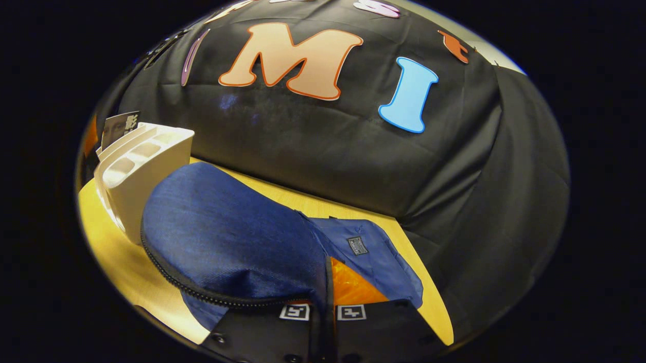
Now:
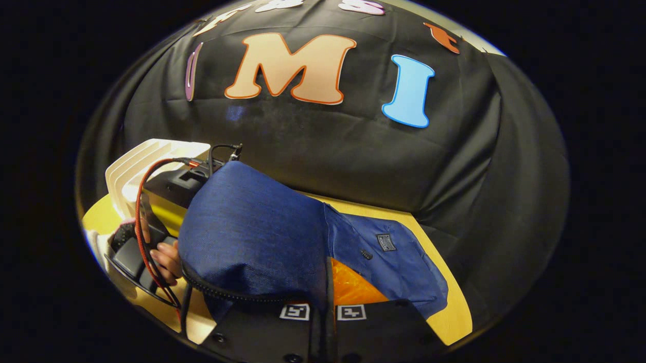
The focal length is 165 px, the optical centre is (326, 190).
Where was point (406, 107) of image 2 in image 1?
[403, 111]
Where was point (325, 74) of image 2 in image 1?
[325, 68]
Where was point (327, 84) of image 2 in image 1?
[325, 79]
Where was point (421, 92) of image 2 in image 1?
[421, 97]
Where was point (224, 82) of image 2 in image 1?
[220, 69]
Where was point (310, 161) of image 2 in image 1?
[297, 156]
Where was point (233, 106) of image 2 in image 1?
[225, 94]
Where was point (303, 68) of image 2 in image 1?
[303, 60]
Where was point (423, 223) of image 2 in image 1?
[407, 229]
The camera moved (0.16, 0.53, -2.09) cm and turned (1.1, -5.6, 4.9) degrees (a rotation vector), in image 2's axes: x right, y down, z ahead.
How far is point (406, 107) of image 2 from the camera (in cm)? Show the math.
Match in image 1: (403, 111)
Lens distortion: too large to triangulate
Estimated depth ~ 41.8 cm
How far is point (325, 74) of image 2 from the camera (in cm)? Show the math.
Match in image 1: (325, 68)
Lens distortion: too large to triangulate
Estimated depth ~ 37.3 cm
